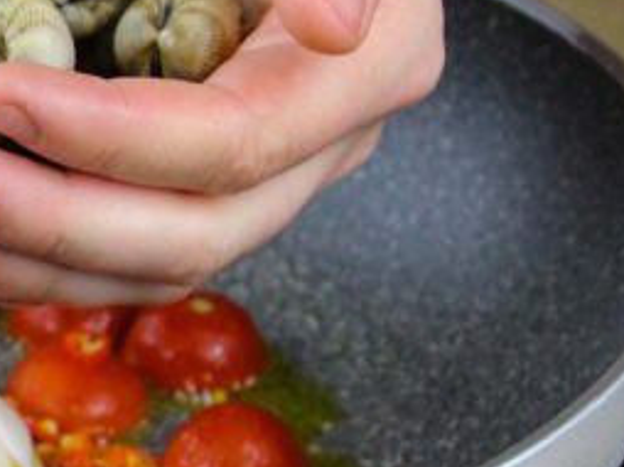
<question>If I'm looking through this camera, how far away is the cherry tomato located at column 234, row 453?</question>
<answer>652 millimeters.</answer>
